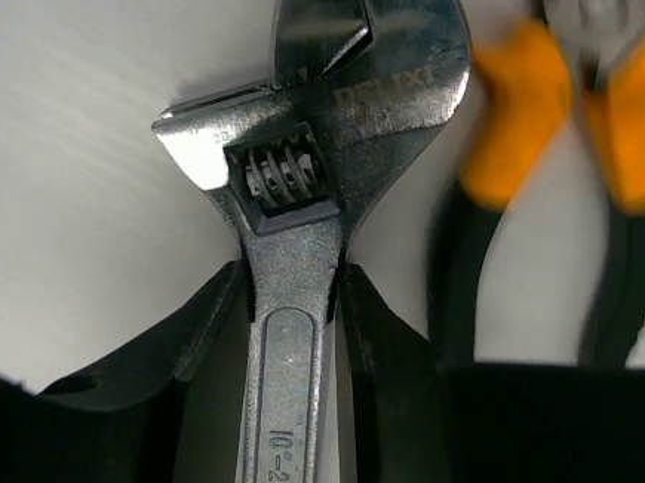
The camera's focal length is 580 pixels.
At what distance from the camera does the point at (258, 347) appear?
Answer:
About 14.5 centimeters.
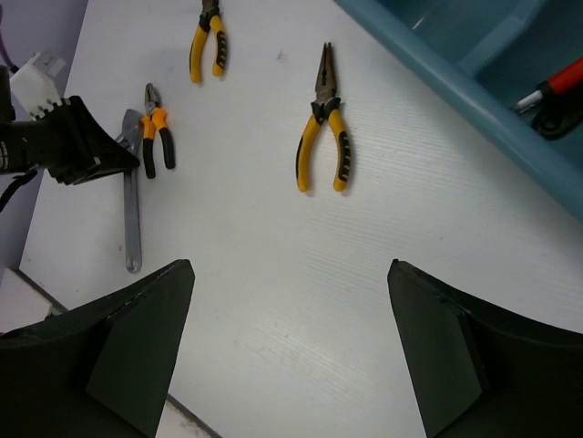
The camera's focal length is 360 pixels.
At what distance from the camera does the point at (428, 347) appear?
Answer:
About 10.5 centimeters.
